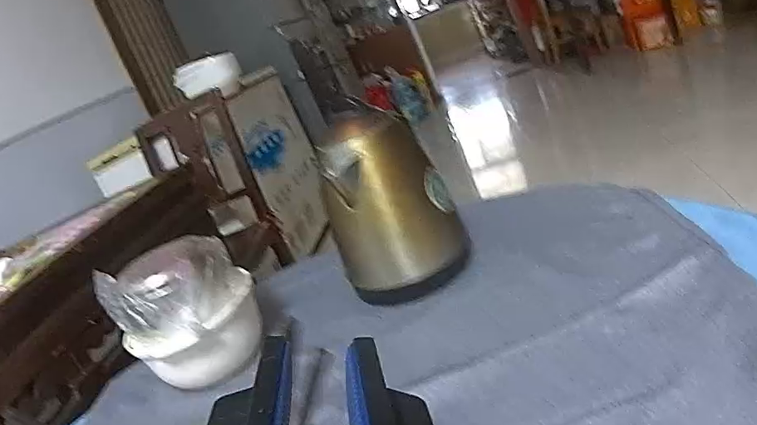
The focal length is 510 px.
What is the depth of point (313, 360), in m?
0.57
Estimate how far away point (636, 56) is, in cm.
307.3
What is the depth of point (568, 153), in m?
2.23
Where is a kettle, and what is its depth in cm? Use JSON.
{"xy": [403, 243], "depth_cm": 57.0}
